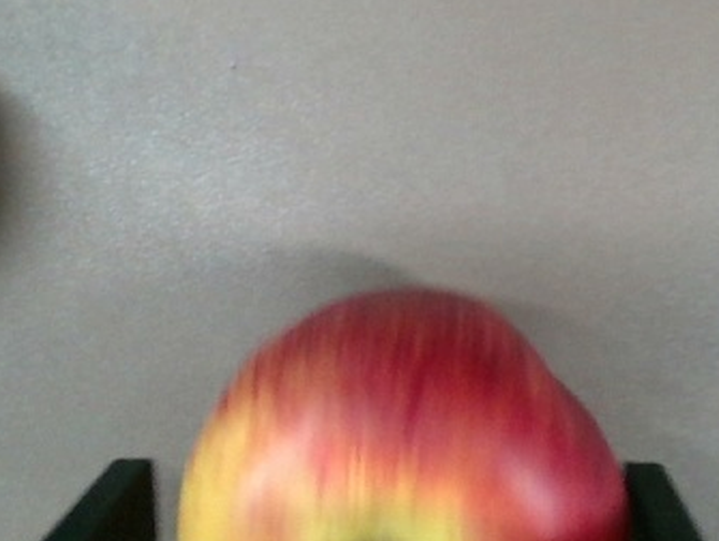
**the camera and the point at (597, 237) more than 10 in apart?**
Nope

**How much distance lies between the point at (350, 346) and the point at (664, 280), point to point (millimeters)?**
I'd say 86 mm.

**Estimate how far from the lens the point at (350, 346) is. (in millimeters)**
It's 122 mm away.

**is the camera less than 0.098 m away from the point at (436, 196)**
Nope

